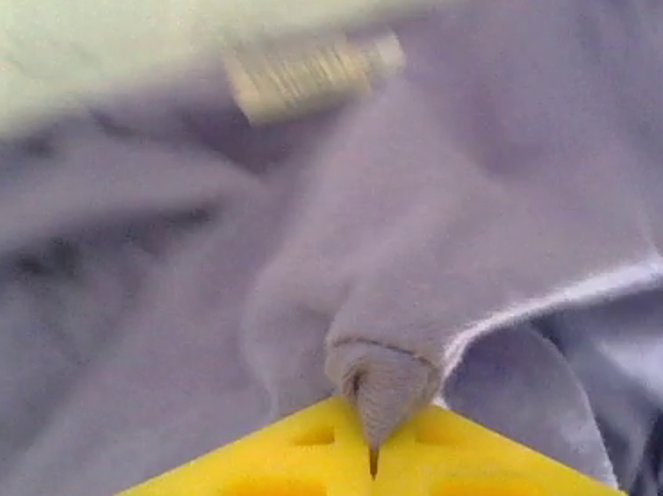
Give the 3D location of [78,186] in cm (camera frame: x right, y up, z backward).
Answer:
(-7.2, 1.8, -20.5)

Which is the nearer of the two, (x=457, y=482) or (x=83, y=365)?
(x=457, y=482)

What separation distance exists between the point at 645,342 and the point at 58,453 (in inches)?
6.37

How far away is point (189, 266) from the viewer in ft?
0.664

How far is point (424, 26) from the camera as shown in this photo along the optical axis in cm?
22.4

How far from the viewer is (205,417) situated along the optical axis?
0.186 meters

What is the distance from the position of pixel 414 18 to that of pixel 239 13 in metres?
0.056

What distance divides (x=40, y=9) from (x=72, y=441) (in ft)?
0.406

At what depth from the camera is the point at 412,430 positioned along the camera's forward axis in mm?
83

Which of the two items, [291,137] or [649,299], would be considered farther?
[291,137]

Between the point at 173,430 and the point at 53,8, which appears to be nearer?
the point at 173,430

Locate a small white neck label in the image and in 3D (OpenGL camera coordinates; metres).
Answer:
(315, 70), at (-0.005, 0.056, -0.220)

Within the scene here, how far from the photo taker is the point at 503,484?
7.2cm

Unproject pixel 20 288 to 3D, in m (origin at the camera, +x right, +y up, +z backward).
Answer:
(-0.088, -0.011, -0.204)

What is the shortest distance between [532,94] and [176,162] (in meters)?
0.105

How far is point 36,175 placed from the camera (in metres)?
0.206

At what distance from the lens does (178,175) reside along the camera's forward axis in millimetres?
207

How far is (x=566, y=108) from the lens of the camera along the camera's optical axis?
191 millimetres
